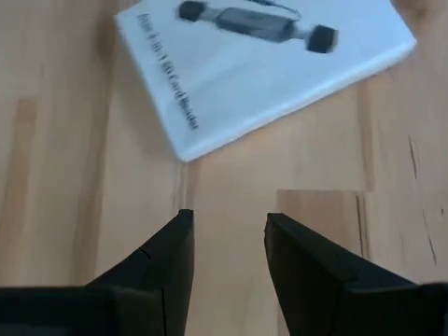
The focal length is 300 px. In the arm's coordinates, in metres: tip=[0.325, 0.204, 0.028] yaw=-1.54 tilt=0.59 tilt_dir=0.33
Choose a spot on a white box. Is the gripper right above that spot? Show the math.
White box: at (264, 65)
Going straight down, the gripper lands at: (242, 223)
Gap right in the picture: about 0.013 m
Gap up in the picture: about 0.071 m
Picture right, in the arm's axes = (cos(yaw), sin(yaw)) = (cos(-1.54), sin(-1.54)) = (0.031, -1.000)
Picture up, in the arm's axes = (-sin(yaw), cos(yaw)) = (1.000, 0.031)
Move = gap right * picture right + gap up * picture up = 0.013 * (0.031, -1.000) + 0.071 * (1.000, 0.031) = (0.071, -0.011) m
Goal = tip + move = (0.325, 0.204) + (0.071, -0.011) = (0.396, 0.193) m
Length of the move = sqrt(0.071^2 + (-0.011)^2) = 0.072 m
Lined up (within 0.02 m)? 0.072 >= 0.02, so no
